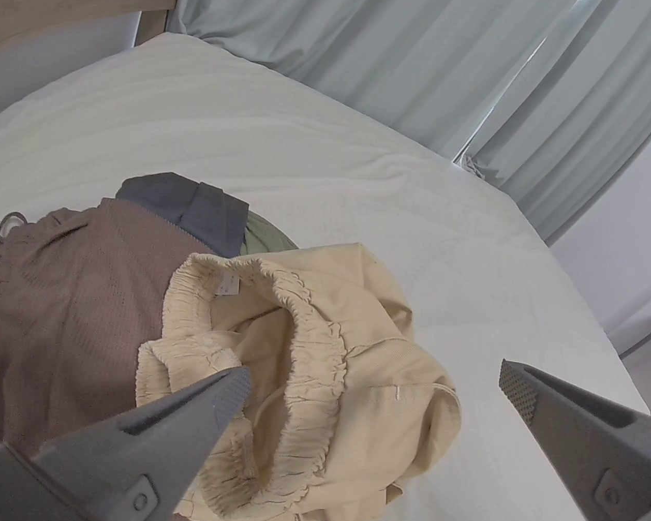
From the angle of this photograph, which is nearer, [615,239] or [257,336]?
[257,336]

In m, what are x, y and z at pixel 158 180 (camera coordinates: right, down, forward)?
(-0.181, -0.080, 0.261)

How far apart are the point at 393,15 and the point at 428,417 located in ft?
3.884

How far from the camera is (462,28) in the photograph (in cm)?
74.1

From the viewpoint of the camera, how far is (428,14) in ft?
2.362

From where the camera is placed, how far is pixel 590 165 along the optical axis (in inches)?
46.51

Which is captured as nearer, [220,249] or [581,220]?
[220,249]

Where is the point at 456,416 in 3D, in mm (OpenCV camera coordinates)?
(74, 95, 136)

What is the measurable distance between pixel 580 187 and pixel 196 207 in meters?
2.232

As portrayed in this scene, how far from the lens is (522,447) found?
28.8 centimetres

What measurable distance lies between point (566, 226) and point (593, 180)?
0.445 metres

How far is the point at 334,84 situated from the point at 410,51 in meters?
0.341

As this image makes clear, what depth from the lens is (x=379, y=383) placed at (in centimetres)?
12.7

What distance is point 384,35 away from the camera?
80.4cm

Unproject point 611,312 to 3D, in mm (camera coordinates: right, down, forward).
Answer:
(2074, 456, 1290)

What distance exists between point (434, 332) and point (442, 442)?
0.257 metres

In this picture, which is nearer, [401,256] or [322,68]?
[401,256]

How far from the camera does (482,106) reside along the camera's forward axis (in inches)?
39.62

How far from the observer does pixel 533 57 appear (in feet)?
2.558

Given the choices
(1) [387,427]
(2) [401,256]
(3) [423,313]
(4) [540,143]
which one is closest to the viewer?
(1) [387,427]

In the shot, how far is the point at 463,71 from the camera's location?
0.885 m

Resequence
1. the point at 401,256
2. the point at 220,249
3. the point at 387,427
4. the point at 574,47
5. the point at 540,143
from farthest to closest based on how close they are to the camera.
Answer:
1. the point at 540,143
2. the point at 574,47
3. the point at 401,256
4. the point at 220,249
5. the point at 387,427

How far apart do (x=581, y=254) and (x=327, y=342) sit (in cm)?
241.8
